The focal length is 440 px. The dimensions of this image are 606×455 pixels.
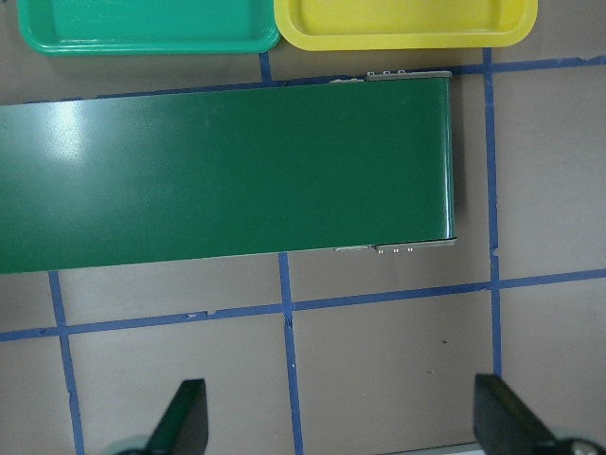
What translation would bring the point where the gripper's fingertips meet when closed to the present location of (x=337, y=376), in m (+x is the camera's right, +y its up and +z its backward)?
(0.026, -0.113, -0.345)

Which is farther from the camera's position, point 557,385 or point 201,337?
point 557,385

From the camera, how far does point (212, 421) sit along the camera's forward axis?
503mm

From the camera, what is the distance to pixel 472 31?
46.1 centimetres

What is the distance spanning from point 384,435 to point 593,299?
0.957 feet

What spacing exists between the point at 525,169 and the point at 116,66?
0.450m

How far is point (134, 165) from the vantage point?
0.396 meters

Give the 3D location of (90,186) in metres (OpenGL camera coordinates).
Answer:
(-0.193, 0.037, -0.395)

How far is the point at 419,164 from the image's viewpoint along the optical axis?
0.411 meters

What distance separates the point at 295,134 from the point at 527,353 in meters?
0.375

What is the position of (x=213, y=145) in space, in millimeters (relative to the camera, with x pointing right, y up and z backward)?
(-83, 74, -398)

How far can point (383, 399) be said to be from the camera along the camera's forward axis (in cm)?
51.2

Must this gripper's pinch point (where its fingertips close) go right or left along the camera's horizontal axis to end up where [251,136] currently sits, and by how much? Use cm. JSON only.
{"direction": "left", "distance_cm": 6.0}

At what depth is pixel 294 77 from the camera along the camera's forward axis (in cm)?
46.2

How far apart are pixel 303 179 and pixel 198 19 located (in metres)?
0.203

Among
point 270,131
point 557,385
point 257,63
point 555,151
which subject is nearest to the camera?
point 270,131

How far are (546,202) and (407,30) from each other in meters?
0.245

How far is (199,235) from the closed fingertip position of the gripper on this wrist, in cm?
27.2

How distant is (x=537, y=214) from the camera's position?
0.496m

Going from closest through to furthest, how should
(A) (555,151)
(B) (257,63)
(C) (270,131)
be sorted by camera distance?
1. (C) (270,131)
2. (B) (257,63)
3. (A) (555,151)

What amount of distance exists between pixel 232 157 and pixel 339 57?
0.166 m

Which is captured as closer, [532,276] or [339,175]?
[339,175]

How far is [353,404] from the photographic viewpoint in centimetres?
51.0

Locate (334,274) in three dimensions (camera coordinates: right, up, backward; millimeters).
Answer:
(33, -52, -490)

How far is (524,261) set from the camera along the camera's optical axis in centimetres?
50.2

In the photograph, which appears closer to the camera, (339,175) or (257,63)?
(339,175)

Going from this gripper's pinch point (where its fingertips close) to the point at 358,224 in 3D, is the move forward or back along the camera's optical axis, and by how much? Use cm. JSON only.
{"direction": "forward", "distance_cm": 25.1}
